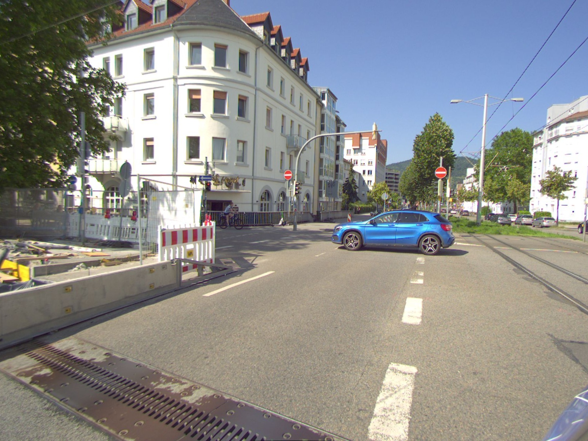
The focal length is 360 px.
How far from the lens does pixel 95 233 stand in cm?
1388

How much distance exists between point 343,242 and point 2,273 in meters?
9.92

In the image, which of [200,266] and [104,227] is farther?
[104,227]

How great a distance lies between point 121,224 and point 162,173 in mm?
16152

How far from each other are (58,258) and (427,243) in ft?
35.9

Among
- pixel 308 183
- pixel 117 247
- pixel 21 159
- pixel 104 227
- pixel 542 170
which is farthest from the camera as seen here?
pixel 542 170

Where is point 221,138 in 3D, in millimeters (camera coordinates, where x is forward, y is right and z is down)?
(28245, -5652, -6120)

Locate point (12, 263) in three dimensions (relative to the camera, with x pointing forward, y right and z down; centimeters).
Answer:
(795, -613, 90)

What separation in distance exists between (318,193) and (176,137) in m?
23.1

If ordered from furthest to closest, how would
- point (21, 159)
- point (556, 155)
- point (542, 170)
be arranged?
1. point (542, 170)
2. point (556, 155)
3. point (21, 159)

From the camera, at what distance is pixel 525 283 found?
747cm

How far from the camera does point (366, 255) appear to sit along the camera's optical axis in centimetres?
1152

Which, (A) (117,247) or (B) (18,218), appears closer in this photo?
(A) (117,247)

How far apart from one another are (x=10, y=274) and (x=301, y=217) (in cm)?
2560

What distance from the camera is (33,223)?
14525 mm

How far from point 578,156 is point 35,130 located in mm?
74115

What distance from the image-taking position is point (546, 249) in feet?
48.3

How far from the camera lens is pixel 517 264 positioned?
34.1 feet

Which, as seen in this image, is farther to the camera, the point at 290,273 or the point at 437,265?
the point at 437,265

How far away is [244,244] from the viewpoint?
48.2 feet

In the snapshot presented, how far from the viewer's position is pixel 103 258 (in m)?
9.05

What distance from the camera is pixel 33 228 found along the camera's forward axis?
1449cm

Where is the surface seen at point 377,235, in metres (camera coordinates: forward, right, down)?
(13.08, 2.98, 0.51)
